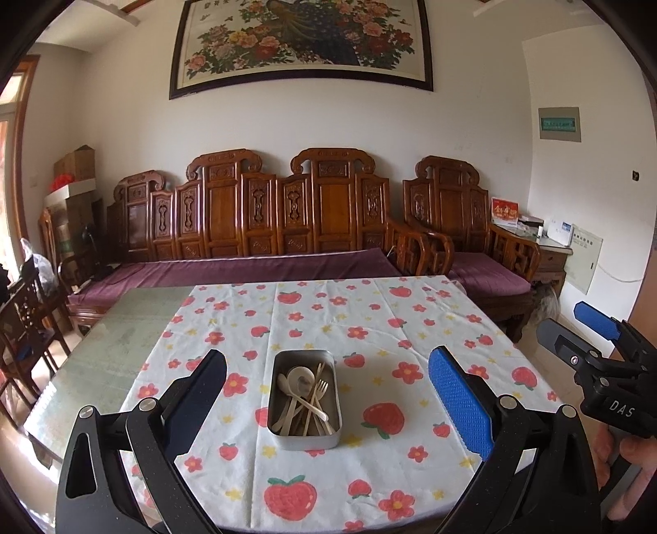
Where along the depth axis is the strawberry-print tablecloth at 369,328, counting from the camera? roughly 26.6 inches
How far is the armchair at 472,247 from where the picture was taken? roughly 62.5 inches
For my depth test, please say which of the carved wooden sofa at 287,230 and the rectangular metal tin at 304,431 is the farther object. the carved wooden sofa
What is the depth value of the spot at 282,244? roughly 59.9 inches
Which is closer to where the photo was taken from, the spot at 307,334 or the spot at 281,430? the spot at 281,430
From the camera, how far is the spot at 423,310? roughly 29.6 inches
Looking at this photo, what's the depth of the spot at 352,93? roughly 50.5 inches
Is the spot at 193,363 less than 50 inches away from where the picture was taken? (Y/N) Y
